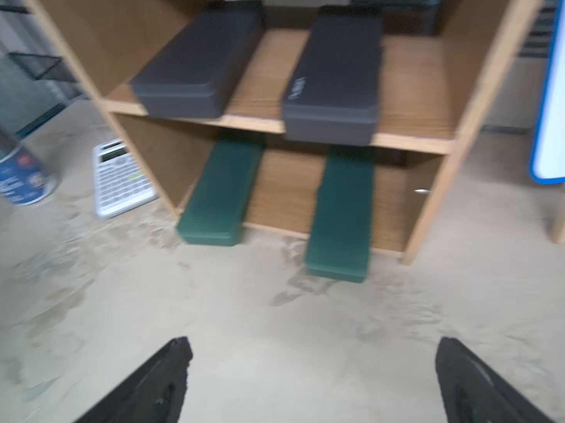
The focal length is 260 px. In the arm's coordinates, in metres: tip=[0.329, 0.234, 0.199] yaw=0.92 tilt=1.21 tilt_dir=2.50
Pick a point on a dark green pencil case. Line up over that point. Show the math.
Dark green pencil case: at (342, 213)
Spot straight below the gripper: (321, 422)
Gap right in the image ~ 0.031 m
Gap up in the image ~ 0.184 m
Image right, in the arm's axes = (cos(yaw), sin(yaw)) = (cos(0.92), sin(0.92)) = (0.606, 0.796)
Image up, in the arm's axes = (-sin(yaw), cos(yaw)) = (-0.796, 0.606)
Move = gap right * image right + gap up * image up = 0.031 * (0.606, 0.796) + 0.184 * (-0.796, 0.606) = (-0.128, 0.136) m
New position = tip + move = (0.329, 0.234) + (-0.128, 0.136) = (0.201, 0.370) m
Length of the move = sqrt((-0.128)**2 + 0.136**2) = 0.187 m
Already lined up (within 0.02 m)? 0.187 >= 0.02, so no
